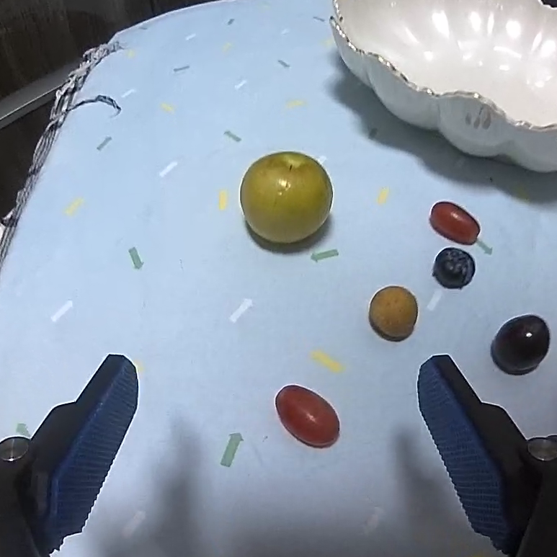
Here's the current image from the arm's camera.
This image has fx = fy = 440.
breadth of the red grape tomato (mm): 20
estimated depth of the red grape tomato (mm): 164
